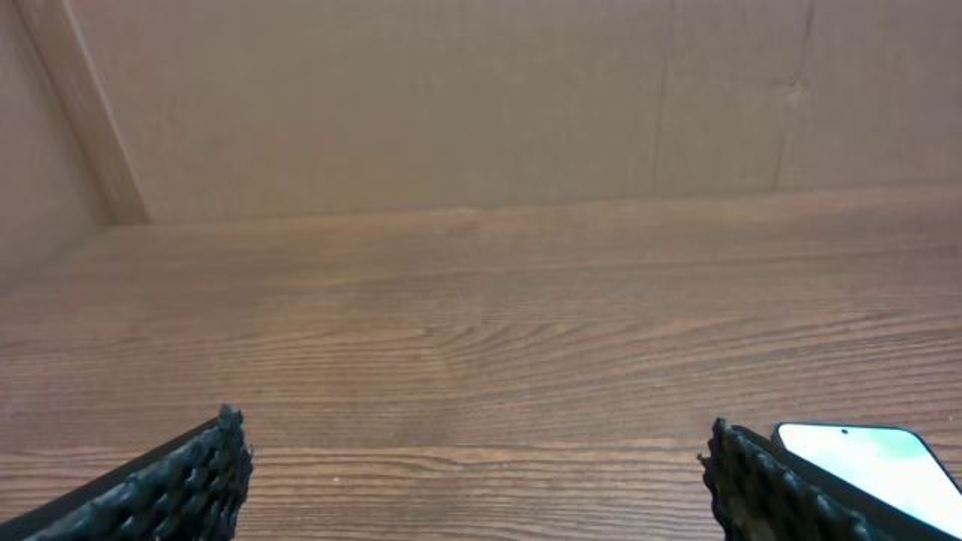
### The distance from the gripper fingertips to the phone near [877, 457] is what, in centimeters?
27.7cm

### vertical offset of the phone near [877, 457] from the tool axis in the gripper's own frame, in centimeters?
13.2cm down

